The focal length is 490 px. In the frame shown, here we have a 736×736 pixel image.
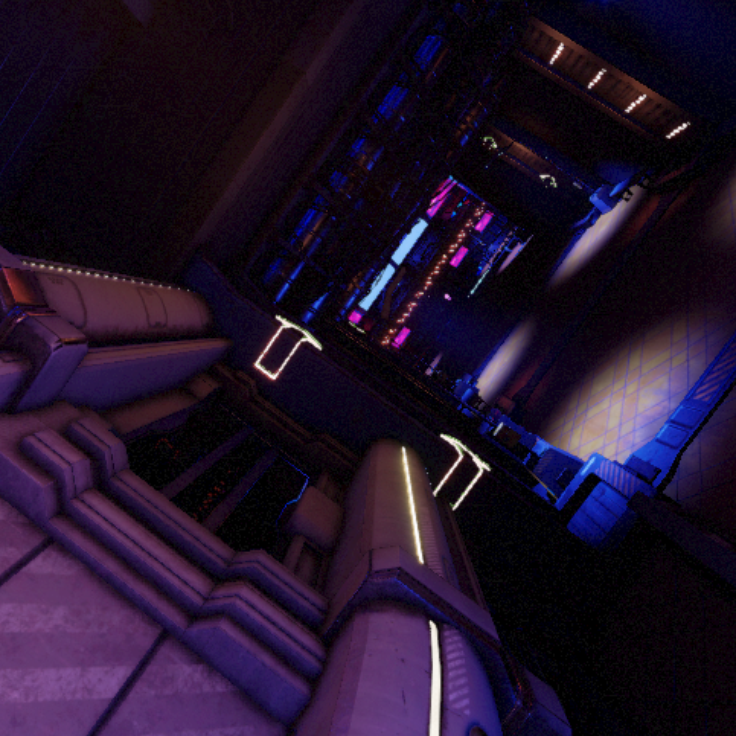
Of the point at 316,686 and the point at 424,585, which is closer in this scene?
the point at 316,686

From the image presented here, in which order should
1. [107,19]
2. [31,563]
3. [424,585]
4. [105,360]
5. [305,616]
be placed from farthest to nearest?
[107,19] > [105,360] > [305,616] > [424,585] > [31,563]

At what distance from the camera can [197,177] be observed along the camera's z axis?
8094mm

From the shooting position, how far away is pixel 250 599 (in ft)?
11.6

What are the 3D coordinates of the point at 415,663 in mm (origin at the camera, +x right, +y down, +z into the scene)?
(268, 1761, 3155)

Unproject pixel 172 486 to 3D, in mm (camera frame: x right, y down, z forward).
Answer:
(-2066, 1227, 5130)

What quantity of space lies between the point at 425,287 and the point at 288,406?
50360 millimetres

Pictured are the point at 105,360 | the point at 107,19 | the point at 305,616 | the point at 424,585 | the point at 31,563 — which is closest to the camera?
the point at 31,563

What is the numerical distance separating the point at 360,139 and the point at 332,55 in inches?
134

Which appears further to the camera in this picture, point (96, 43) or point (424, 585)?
point (96, 43)

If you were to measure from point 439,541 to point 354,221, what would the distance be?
9.35 m

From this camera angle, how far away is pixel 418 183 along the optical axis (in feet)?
40.6

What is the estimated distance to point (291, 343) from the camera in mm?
8597

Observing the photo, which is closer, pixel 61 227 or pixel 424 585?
pixel 424 585

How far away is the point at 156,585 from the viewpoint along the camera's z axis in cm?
346

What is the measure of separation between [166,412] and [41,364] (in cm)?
280

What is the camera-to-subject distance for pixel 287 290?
12340 mm

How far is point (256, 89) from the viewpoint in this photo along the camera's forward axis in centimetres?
792

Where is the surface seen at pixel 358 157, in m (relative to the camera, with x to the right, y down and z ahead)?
(-0.25, -5.28, 11.74)

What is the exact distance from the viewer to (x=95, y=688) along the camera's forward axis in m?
2.87

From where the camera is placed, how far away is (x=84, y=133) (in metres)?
8.26

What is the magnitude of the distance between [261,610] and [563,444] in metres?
11.7

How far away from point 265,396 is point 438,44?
31.3 feet
